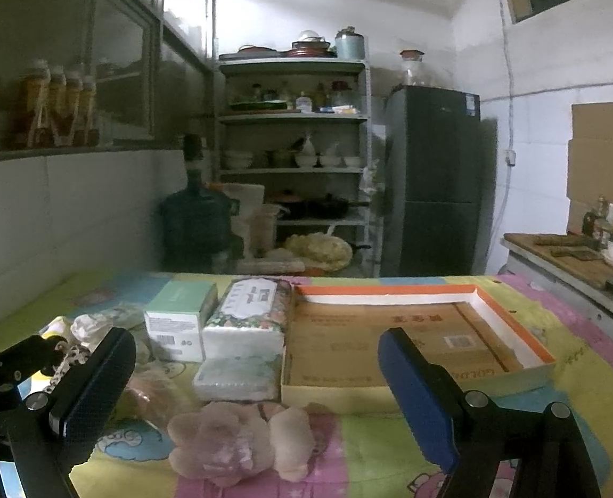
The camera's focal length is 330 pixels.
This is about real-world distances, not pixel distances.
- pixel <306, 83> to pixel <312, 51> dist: 1 ft
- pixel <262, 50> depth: 6 ft
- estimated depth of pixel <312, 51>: 6 ft
